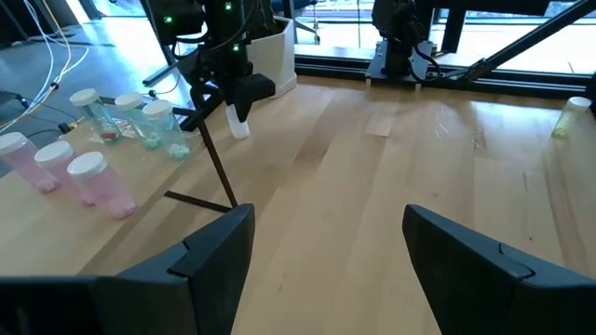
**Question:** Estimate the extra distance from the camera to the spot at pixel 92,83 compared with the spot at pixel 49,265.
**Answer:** 104 inches

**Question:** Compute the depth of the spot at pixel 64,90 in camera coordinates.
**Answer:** 111 inches

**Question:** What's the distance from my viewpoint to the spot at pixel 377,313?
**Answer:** 13 inches

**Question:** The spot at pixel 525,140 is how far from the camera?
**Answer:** 20 inches

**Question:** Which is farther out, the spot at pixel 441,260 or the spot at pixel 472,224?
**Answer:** The spot at pixel 472,224

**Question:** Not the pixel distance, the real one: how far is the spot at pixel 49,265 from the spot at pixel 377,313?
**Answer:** 12 inches

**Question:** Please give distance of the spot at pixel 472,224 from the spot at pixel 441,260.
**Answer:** 15 inches

